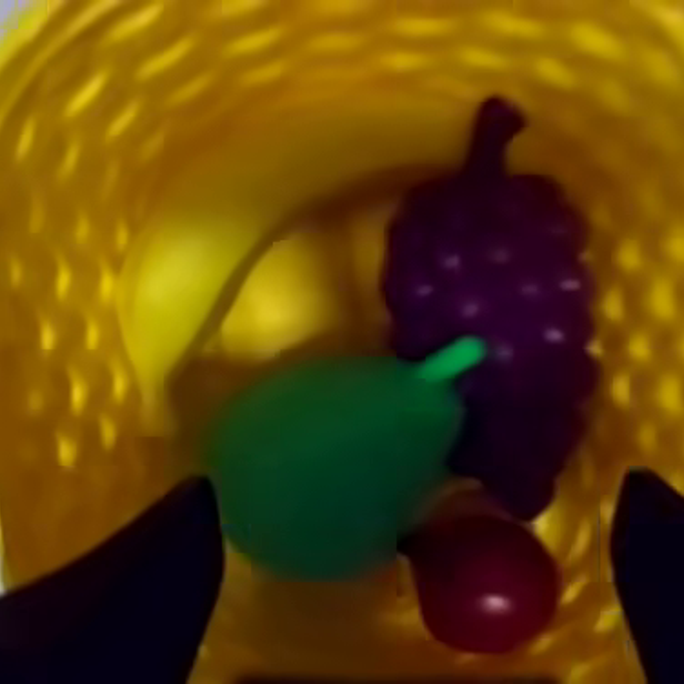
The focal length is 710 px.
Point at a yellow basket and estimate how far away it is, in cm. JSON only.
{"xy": [33, 273], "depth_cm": 14.3}
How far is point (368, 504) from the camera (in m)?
0.178
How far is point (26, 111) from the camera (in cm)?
12.8
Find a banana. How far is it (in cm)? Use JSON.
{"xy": [206, 273], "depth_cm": 19.0}
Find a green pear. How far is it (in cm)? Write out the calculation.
Pixel: (331, 462)
Opposite edges: (337, 359), (367, 568)
Span in pixels = √((367 − 337)² + (568 − 359)²) = 211 px
True span ≈ 5.7 cm
Distance = focal length × true span ÷ span in pixels = 710 × 5.7 ÷ 211 = 19.2 cm
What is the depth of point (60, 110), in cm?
14.1
